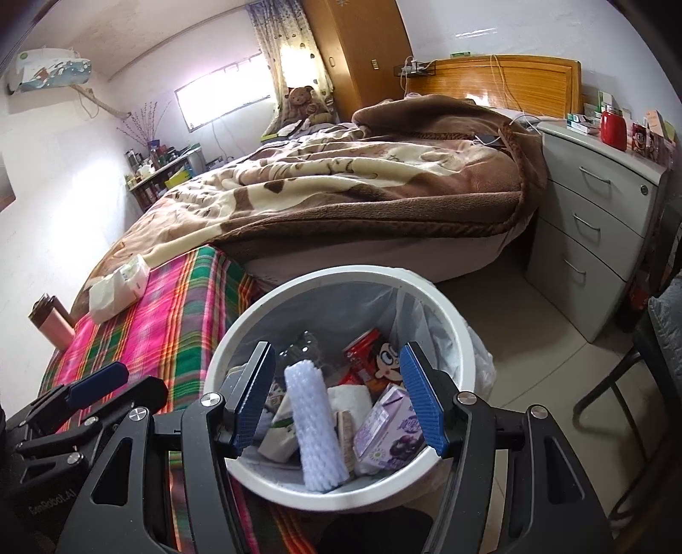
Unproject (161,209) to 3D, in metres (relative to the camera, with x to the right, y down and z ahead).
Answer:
(-0.906, -0.389, 1.125)

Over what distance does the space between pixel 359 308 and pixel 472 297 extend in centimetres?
69.3

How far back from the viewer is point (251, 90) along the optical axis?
1.987 m

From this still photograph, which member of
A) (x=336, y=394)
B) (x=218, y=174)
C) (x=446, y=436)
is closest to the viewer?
(x=446, y=436)

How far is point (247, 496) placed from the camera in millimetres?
158

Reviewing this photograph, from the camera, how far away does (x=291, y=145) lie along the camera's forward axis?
4.315 feet

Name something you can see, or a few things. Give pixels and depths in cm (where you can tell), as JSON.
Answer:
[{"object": "purple drink carton", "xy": [390, 426], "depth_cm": 18.8}, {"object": "red can", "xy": [371, 358], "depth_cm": 26.4}, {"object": "grey drawer cabinet", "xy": [597, 226]}, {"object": "brown blanket", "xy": [341, 179], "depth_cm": 60.5}, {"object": "pink bottle", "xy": [51, 324]}, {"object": "white trash bin", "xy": [294, 494], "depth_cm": 12.9}]

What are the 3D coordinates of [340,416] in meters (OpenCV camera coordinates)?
(0.006, 0.121, 0.218)

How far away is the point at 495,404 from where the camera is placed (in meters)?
0.544

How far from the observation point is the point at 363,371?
0.267 metres

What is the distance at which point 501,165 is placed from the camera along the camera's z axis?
0.534m

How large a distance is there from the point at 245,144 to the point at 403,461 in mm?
2778

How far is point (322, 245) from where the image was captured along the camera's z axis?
52.2cm

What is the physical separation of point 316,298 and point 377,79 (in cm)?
195.4

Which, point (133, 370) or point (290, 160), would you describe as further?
point (290, 160)

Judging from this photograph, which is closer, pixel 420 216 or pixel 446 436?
pixel 446 436

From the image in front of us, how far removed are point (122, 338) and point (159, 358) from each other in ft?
0.469

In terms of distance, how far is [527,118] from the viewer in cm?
57.5
